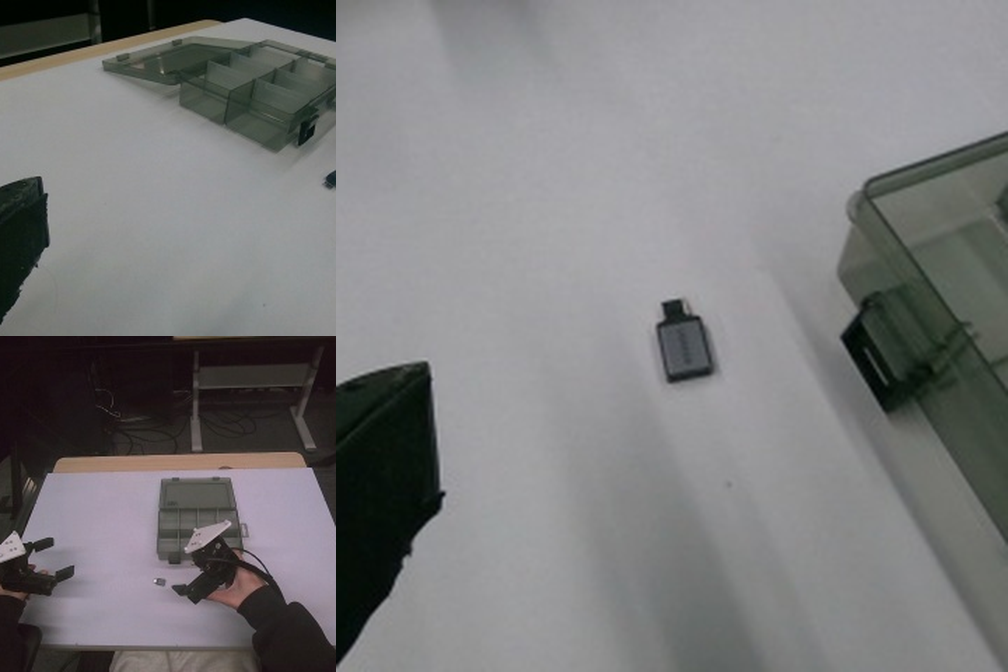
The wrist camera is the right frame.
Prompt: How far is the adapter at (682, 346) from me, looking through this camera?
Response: About 184 millimeters.

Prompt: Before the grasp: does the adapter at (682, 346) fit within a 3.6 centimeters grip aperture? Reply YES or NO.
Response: YES.

